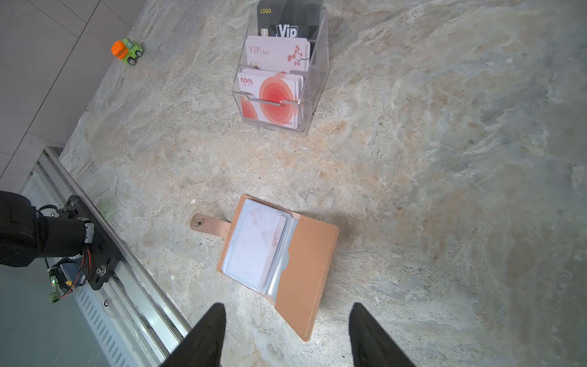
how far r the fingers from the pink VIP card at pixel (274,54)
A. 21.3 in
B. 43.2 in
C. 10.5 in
C. 10.5 in

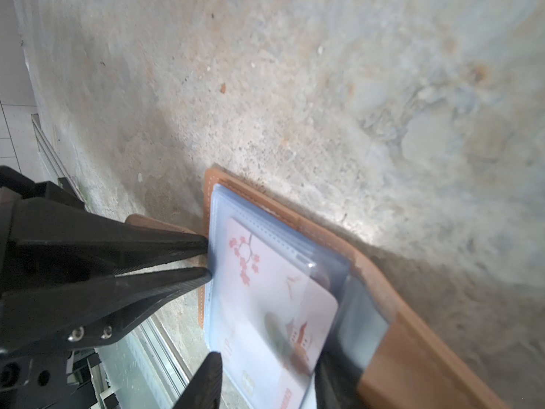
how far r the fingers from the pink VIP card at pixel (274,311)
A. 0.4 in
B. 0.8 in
B. 0.8 in

